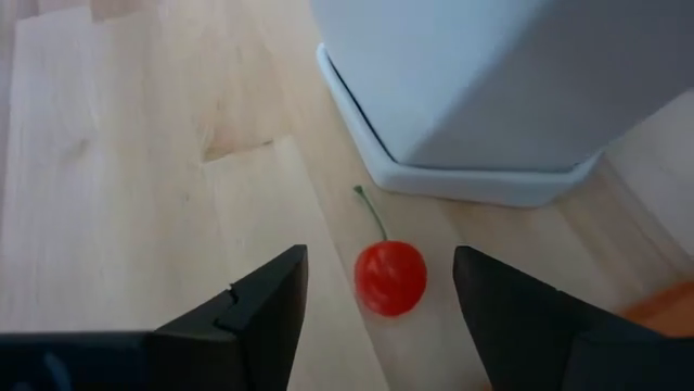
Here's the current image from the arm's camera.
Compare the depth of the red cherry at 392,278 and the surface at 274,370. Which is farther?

the red cherry at 392,278

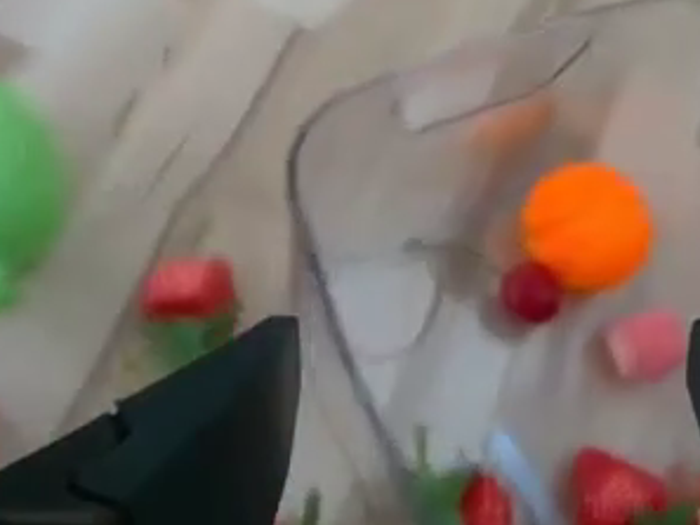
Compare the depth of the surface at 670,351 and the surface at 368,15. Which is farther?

the surface at 368,15

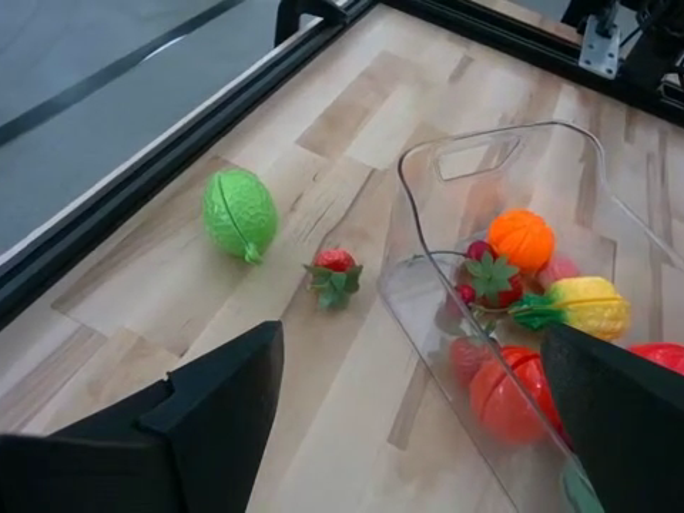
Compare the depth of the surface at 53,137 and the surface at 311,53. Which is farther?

the surface at 53,137

